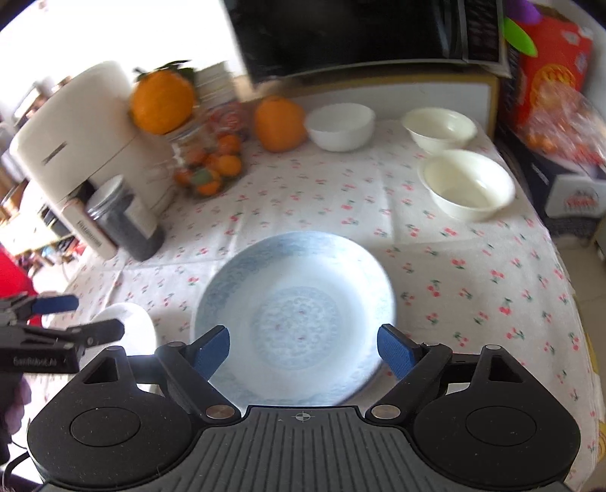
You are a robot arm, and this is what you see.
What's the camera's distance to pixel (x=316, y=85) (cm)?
45.1
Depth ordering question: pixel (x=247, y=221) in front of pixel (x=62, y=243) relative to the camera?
Yes
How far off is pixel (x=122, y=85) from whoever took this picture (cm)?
32.8
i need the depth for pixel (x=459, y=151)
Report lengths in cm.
30.4
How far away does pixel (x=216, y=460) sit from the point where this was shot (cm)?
4.1
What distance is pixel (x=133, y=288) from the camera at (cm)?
35.2
